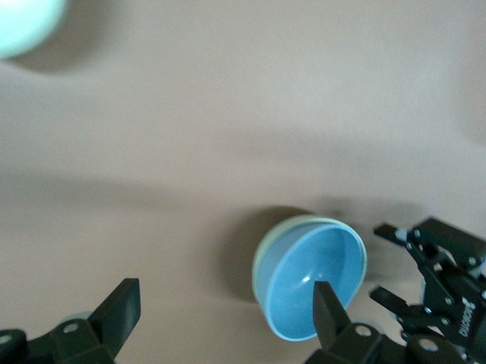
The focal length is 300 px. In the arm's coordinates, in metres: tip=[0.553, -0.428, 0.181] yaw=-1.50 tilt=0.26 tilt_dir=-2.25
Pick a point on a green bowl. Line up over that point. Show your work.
Green bowl: at (262, 261)
Going straight down, the gripper lands at: (205, 200)
Offset right in the picture ≈ 0.053 m
Offset up in the picture ≈ -0.059 m
Picture right, in the arm's axes = (cos(yaw), sin(yaw)) = (cos(-1.50), sin(-1.50)) = (0.071, -0.997)
Picture up, in the arm's axes = (-sin(yaw), cos(yaw)) = (0.997, 0.071)
Move = offset right × picture right + offset up × picture up = 0.053 × (0.071, -0.997) + (-0.059) × (0.997, 0.071) = (-0.055, -0.057) m
Goal = tip + move = (0.553, -0.428) + (-0.055, -0.057) = (0.498, -0.485) m
Length of the move = √((-0.055)² + (-0.057)²) = 0.079 m
Lined up before moving (within 0.02 m)? 0.079 ≥ 0.02, so no
